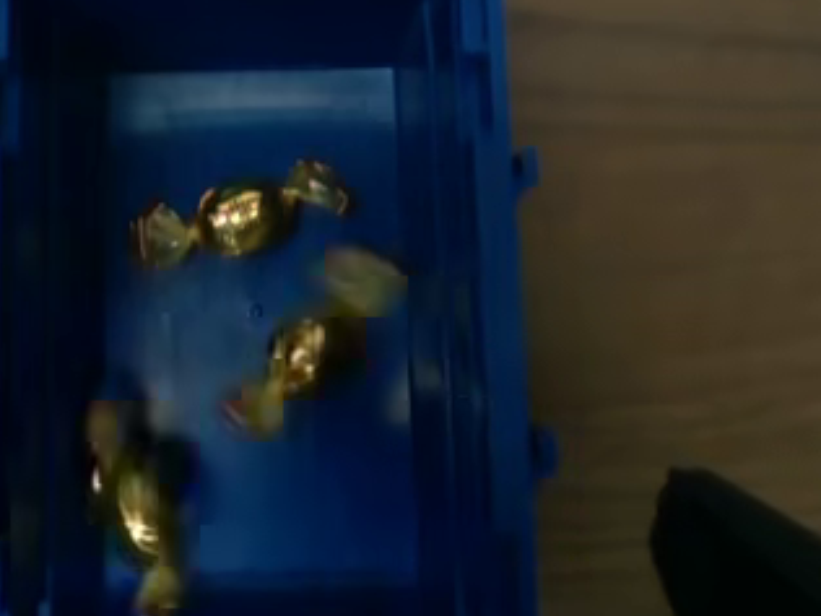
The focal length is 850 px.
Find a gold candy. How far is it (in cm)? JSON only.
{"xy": [136, 510], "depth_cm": 20.2}
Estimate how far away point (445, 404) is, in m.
0.183
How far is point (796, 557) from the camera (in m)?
0.073
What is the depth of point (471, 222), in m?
0.158
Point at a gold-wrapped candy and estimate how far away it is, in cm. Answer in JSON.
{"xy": [240, 224], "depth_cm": 22.0}
